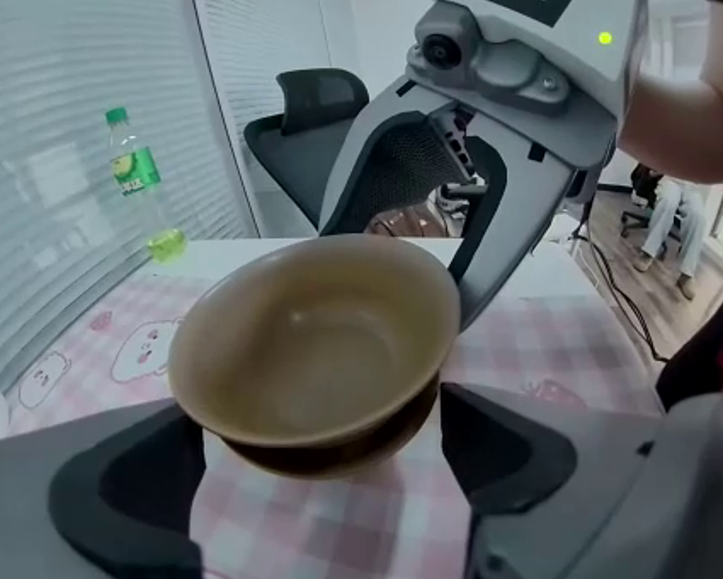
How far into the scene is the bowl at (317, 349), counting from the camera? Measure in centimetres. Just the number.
14.3

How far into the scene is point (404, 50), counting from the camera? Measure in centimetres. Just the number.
186.7

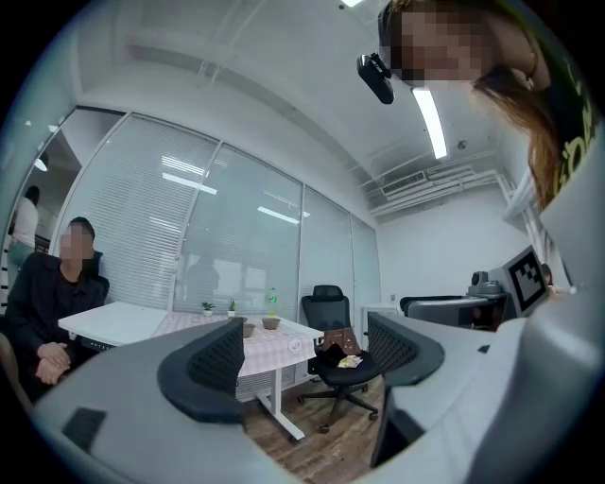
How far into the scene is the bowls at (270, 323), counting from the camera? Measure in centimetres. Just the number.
74.9

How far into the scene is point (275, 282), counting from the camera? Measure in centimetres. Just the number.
131.5

